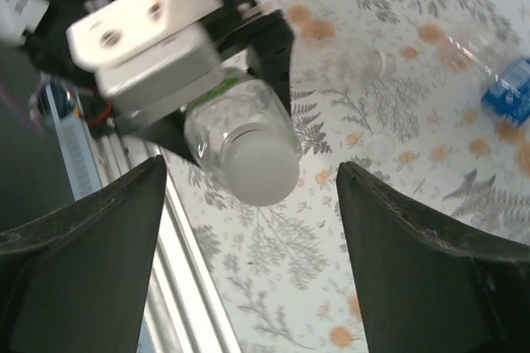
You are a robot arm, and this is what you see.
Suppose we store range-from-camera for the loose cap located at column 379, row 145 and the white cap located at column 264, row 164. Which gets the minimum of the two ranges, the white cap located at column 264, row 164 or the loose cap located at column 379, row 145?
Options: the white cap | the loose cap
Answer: the white cap
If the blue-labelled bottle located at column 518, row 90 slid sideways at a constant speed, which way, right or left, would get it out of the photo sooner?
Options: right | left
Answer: right
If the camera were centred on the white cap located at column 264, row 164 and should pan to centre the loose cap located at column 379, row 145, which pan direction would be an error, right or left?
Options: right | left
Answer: left
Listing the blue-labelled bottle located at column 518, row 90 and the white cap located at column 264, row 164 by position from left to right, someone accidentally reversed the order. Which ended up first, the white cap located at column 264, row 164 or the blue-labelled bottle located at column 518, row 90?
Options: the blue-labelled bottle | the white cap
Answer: the blue-labelled bottle
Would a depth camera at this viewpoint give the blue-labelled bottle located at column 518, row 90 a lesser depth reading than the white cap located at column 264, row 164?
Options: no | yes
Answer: no
